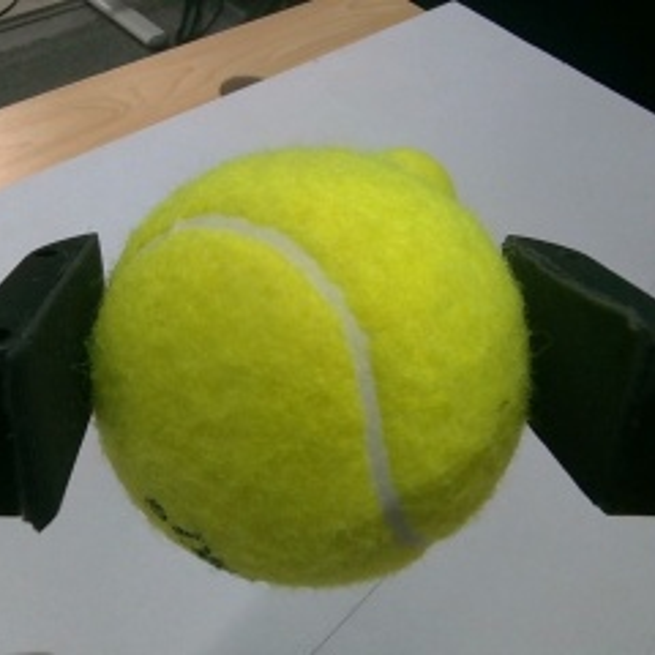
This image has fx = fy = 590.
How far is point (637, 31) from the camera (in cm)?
62.8
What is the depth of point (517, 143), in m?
0.446
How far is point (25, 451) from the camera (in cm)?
7.9
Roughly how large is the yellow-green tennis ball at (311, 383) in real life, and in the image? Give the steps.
Real size ~ 6.5 cm
Edge pixels: (300, 150), (321, 586)
Apparent size = sqrt((321 - 300)**2 + (586 - 150)**2) = 437 px
